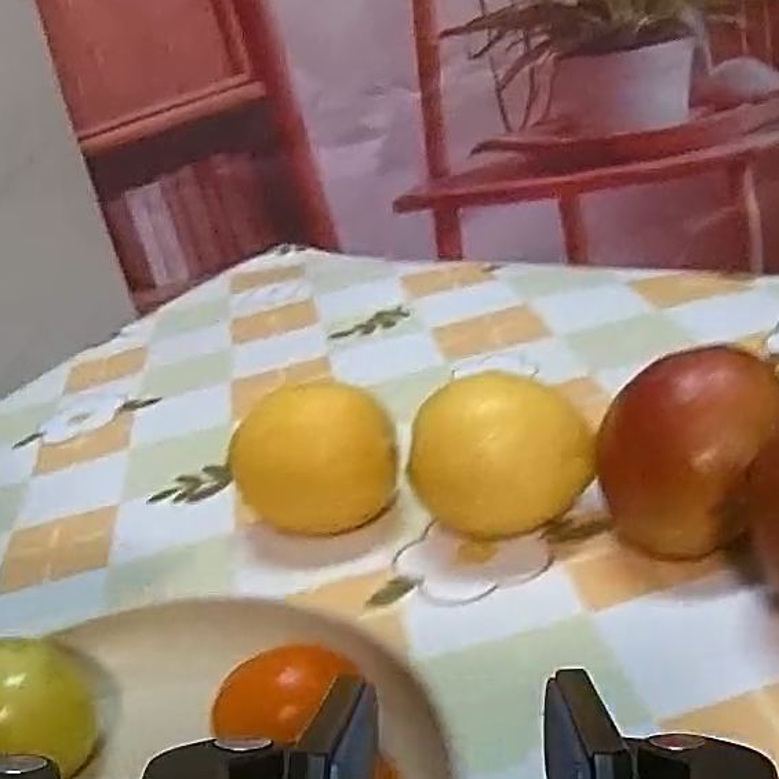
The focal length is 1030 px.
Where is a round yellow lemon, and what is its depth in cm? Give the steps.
Position in the image: (502, 452)
Edges: (501, 372), (501, 539)
Size in pixels = 539 - 372 = 167 px
Real size ≈ 5.5 cm
Depth = focal length * real size / size in pixels = 1030 * 5.5 / 167 = 33.9 cm
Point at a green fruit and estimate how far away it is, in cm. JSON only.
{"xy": [19, 695], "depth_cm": 26.2}
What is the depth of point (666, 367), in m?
0.314
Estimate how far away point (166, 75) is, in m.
0.873
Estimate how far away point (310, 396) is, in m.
0.371
